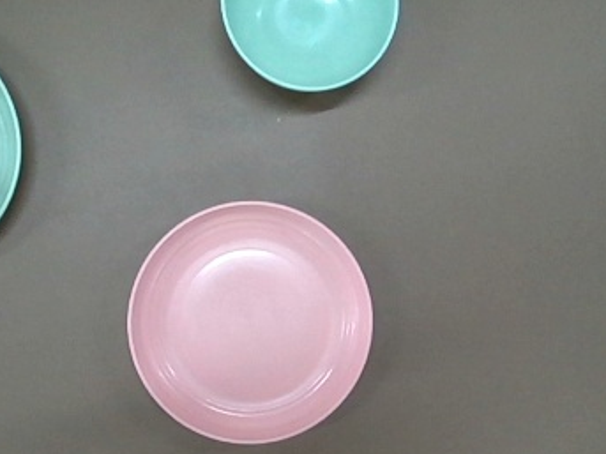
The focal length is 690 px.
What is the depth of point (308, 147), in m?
0.569
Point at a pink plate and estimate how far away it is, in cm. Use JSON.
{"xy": [251, 301], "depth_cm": 56.8}
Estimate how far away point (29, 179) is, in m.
0.555
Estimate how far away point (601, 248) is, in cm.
59.0
